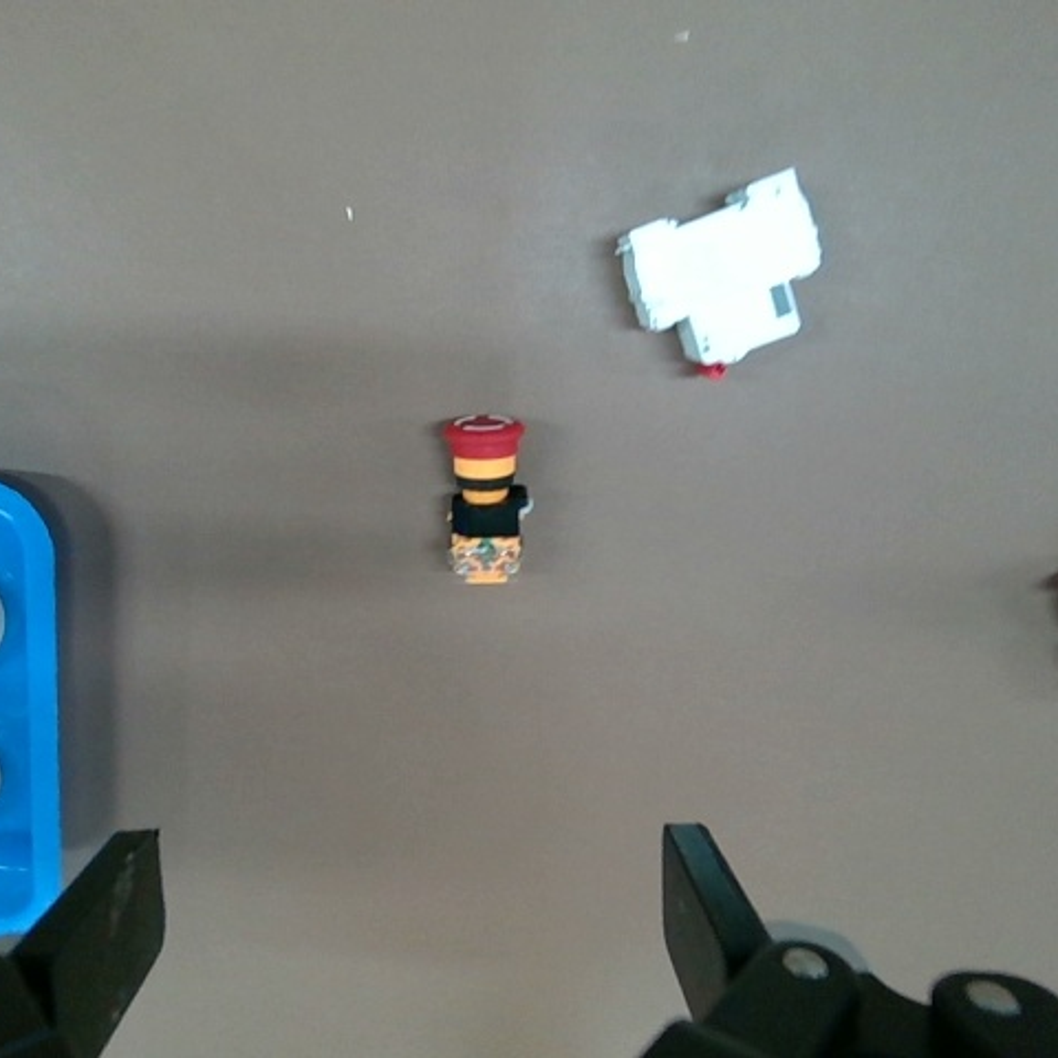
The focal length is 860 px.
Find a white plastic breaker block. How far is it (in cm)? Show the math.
Location: (721, 270)
Opposite edges: (634, 315), (819, 242)
Size in the image = √((819 - 634)² + (315 - 242)²) = 199 px
Physical size ≈ 8.3 cm
Distance from the camera = focal length × physical size / size in the image = 860 × 8.3 / 199 = 35.9 cm
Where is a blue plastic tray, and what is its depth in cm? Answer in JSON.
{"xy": [18, 660], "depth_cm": 45.4}
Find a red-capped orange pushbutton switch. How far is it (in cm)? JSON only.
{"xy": [486, 499], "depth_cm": 40.1}
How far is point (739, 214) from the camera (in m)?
0.360
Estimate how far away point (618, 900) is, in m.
0.487
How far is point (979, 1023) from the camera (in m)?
0.091
